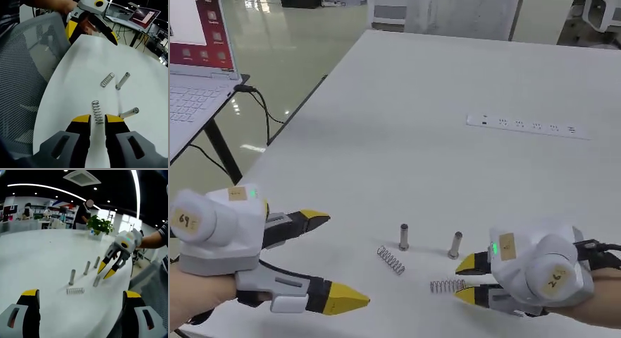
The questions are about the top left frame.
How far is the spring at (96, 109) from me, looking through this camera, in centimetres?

15.2

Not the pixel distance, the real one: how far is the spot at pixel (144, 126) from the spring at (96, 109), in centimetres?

14.7

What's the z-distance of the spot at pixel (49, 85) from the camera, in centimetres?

17.9

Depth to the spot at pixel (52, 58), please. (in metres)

0.233

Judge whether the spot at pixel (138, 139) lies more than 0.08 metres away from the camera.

no

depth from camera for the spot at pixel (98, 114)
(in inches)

5.7

